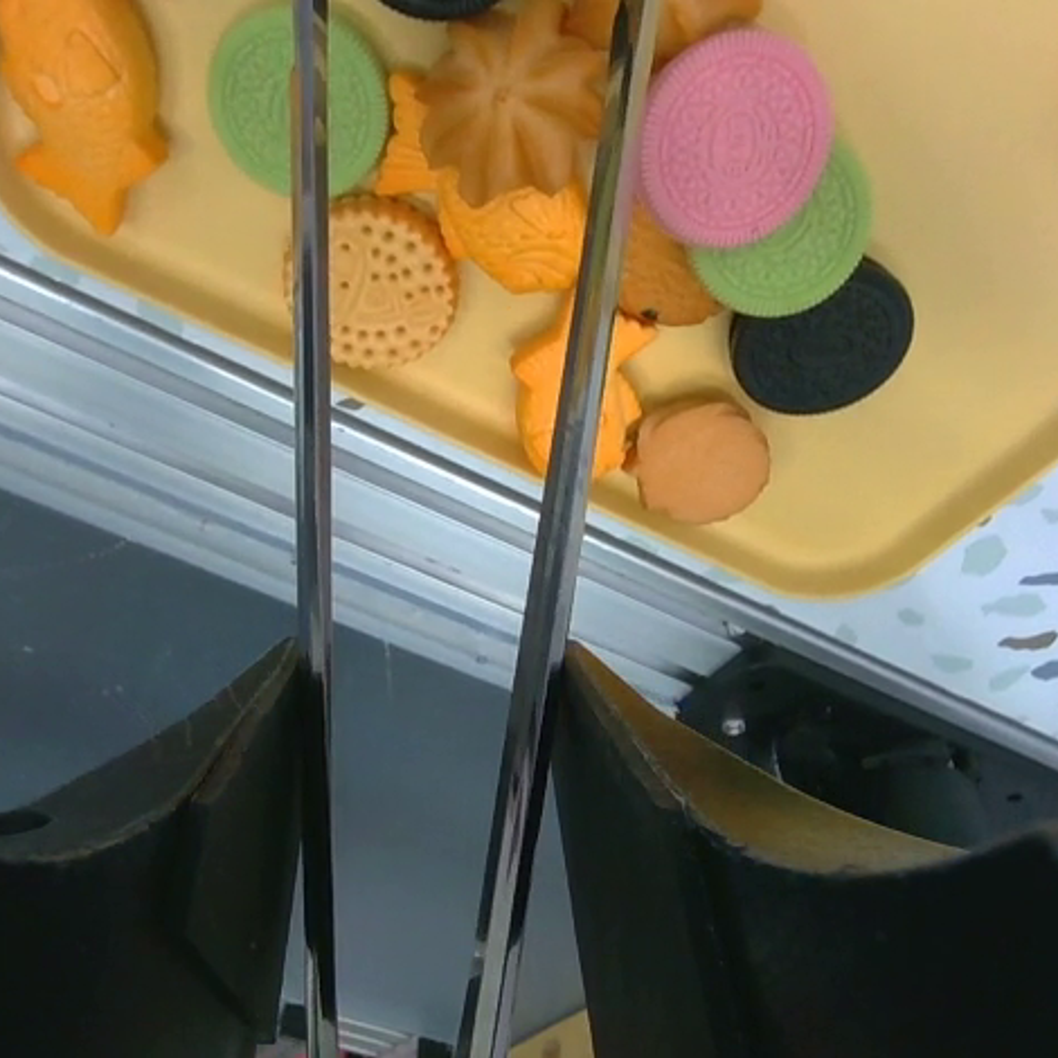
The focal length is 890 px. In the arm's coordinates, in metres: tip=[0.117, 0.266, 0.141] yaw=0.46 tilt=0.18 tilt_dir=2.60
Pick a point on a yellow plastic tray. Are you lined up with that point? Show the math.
Yellow plastic tray: at (1002, 219)
Going straight down, the gripper lands at: (481, 308)
Gap right in the image ≈ 0.129 m
Gap up in the image ≈ 0.030 m
Image right, in the arm's axes = (cos(yaw), sin(yaw)) = (cos(0.46), sin(0.46)) = (0.896, 0.444)
Image up, in the arm's axes = (-sin(yaw), cos(yaw)) = (-0.444, 0.896)
Move = gap right · image right + gap up · image up = 0.129 · (0.896, 0.444) + 0.030 · (-0.444, 0.896) = (0.102, 0.084) m
Target = tip + move = (0.117, 0.266) + (0.102, 0.084) = (0.219, 0.350) m
Distance to move = √(0.102² + 0.084²) = 0.132 m
Lined up (within 0.02 m)? 0.132 ≥ 0.02, so no
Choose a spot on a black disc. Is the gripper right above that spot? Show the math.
Black disc: at (813, 361)
Going straight down, the gripper lands at: (481, 308)
Gap right in the image ≈ 0.089 m
Gap up in the image ≈ -0.006 m
Image right, in the arm's axes = (cos(yaw), sin(yaw)) = (cos(0.46), sin(0.46)) = (0.896, 0.444)
Image up, in the arm's axes = (-sin(yaw), cos(yaw)) = (-0.444, 0.896)
Move = gap right · image right + gap up · image up = 0.089 · (0.896, 0.444) + (-0.006) · (-0.444, 0.896) = (0.082, 0.034) m
Target = tip + move = (0.117, 0.266) + (0.082, 0.034) = (0.199, 0.300) m
Distance to move = √(0.082² + 0.034²) = 0.089 m
Lined up (within 0.02 m)? 0.089 ≥ 0.02, so no
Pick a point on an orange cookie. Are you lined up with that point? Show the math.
Orange cookie: at (392, 269)
Going straight down, the gripper lands at: (481, 308)
Gap right in the image ≈ -0.024 m
Gap up in the image ≈ 0.014 m
Image right, in the arm's axes = (cos(yaw), sin(yaw)) = (cos(0.46), sin(0.46)) = (0.896, 0.444)
Image up, in the arm's axes = (-sin(yaw), cos(yaw)) = (-0.444, 0.896)
Move = gap right · image right + gap up · image up = -0.024 · (0.896, 0.444) + 0.014 · (-0.444, 0.896) = (-0.028, 0.002) m
Target = tip + move = (0.117, 0.266) + (-0.028, 0.002) = (0.089, 0.268) m
Distance to move = √((-0.028)² + 0.002²) = 0.028 m
Lined up (within 0.02 m)? 0.028 ≥ 0.02, so no
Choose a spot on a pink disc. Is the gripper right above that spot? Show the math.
Pink disc: at (739, 129)
Going straight down, the gripper lands at: (481, 308)
Gap right in the image ≈ 0.056 m
Gap up in the image ≈ 0.055 m
Image right, in the arm's axes = (cos(yaw), sin(yaw)) = (cos(0.46), sin(0.46)) = (0.896, 0.444)
Image up, in the arm's axes = (-sin(yaw), cos(yaw)) = (-0.444, 0.896)
Move = gap right · image right + gap up · image up = 0.056 · (0.896, 0.444) + 0.055 · (-0.444, 0.896) = (0.026, 0.074) m
Target = tip + move = (0.117, 0.266) + (0.026, 0.074) = (0.143, 0.340) m
Distance to move = √(0.026² + 0.074²) = 0.078 m
Lined up (within 0.02 m)? 0.078 ≥ 0.02, so no
